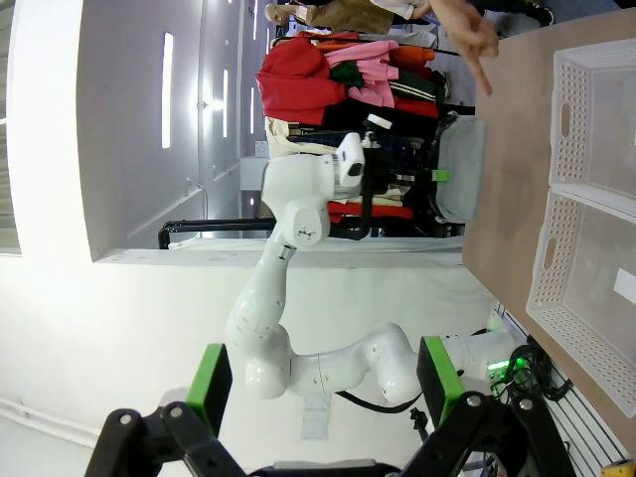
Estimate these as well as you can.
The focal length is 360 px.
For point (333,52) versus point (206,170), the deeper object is point (206,170).
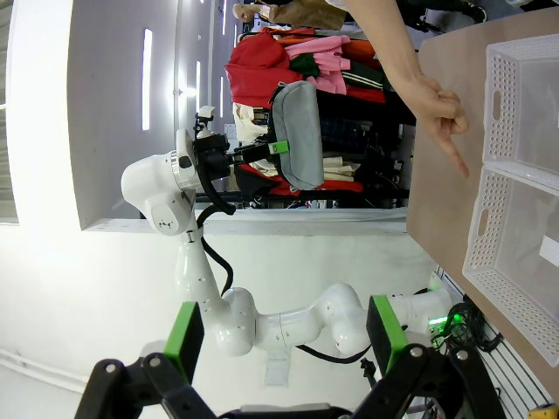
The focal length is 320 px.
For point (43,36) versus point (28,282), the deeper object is point (28,282).
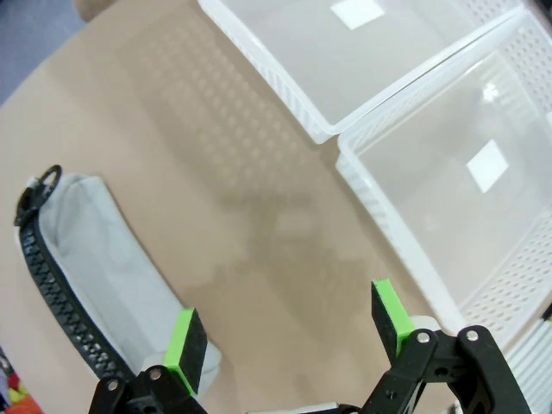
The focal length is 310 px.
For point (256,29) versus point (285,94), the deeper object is point (256,29).
